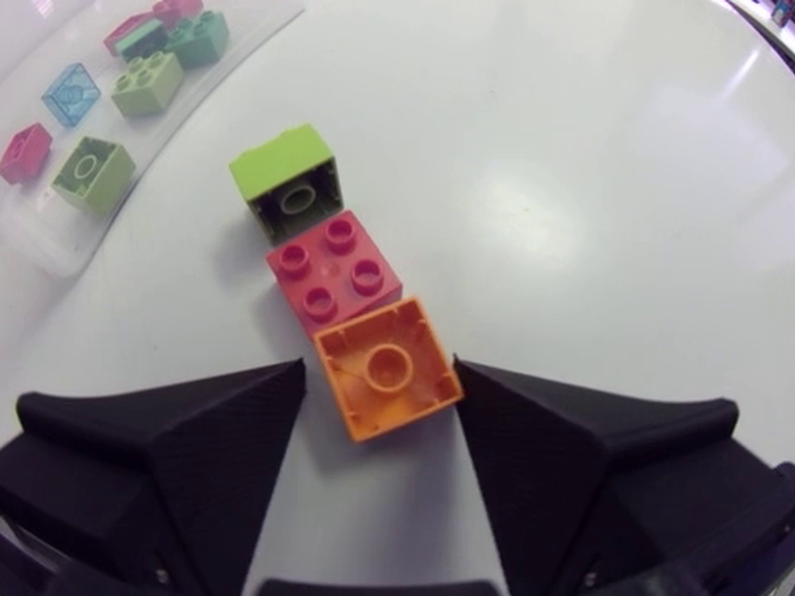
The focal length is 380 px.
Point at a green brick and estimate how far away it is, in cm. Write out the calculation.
Pixel: (290, 173)
Edges: (247, 205), (335, 160)
Size in the image = √((335 - 247)² + (205 - 160)²) = 99 px
Actual size ≈ 3.2 cm
Distance = focal length × actual size / size in the image = 380 × 3.2 / 99 = 12.3 cm
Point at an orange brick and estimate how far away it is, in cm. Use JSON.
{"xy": [385, 368], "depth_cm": 10.1}
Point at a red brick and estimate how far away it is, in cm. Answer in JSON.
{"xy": [335, 273], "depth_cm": 11.2}
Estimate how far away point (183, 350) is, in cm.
12.2
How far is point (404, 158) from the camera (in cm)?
15.2
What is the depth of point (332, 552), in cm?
9.5
